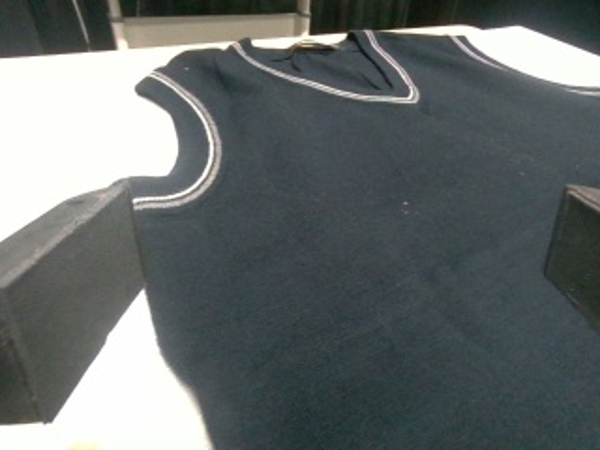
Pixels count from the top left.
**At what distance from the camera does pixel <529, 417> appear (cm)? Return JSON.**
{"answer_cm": 13.8}

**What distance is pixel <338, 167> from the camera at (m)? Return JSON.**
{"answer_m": 0.255}

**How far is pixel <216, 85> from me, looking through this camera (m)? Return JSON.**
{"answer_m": 0.350}

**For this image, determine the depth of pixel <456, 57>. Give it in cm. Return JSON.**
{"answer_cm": 45.0}

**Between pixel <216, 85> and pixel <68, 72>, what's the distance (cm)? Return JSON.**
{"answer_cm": 12.2}

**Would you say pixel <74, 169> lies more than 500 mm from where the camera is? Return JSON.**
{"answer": false}

